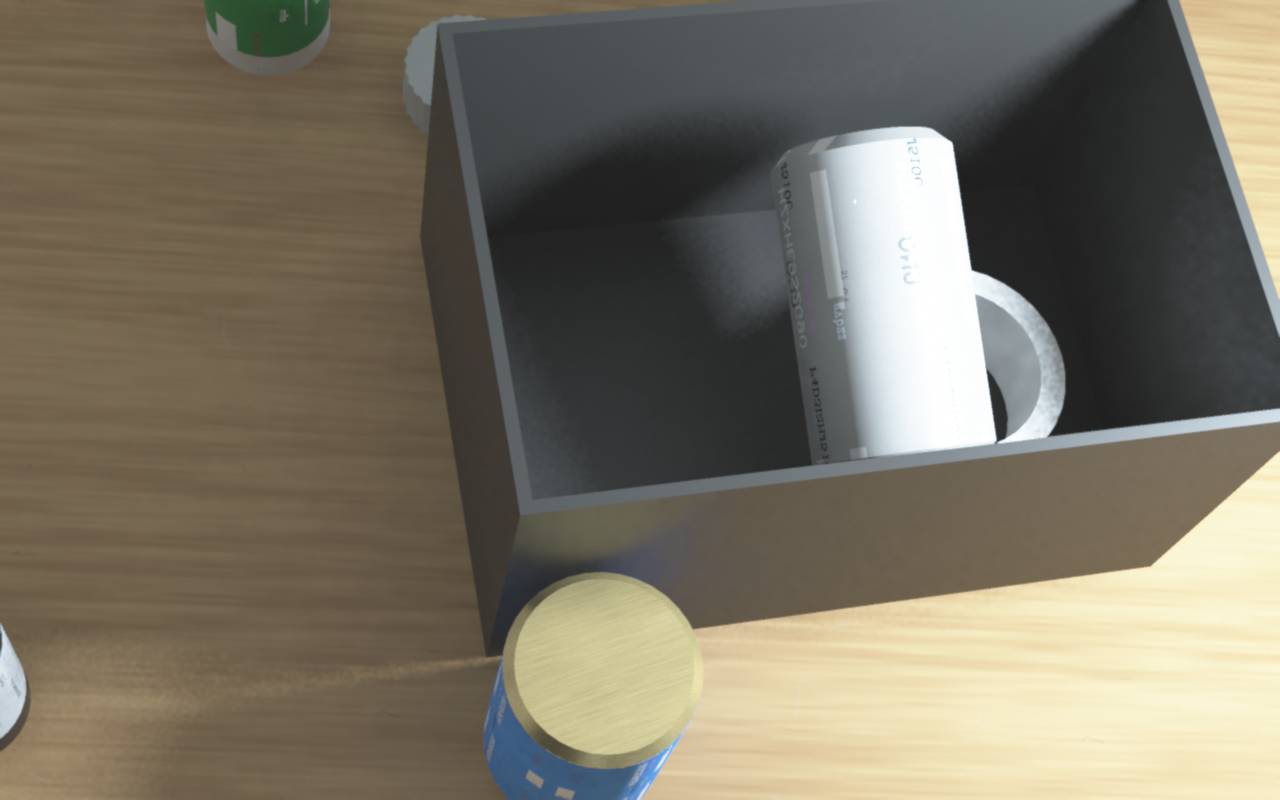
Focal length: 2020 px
Query: Which would the camera see as farther away: the jar at pixel (881, 295) or point (986, 326)? Answer in JSON.
Result: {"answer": "point (986, 326)"}
Query: Estimate the distance that separates point (1078, 64) and the jar at pixel (881, 295). I need it in inches. Answer in JSON.
Result: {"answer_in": 6.6}
Query: Identify whichever of the can at pixel (591, 691) and point (1078, 64) lies farther from the camera. Answer in JSON.
Result: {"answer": "point (1078, 64)"}
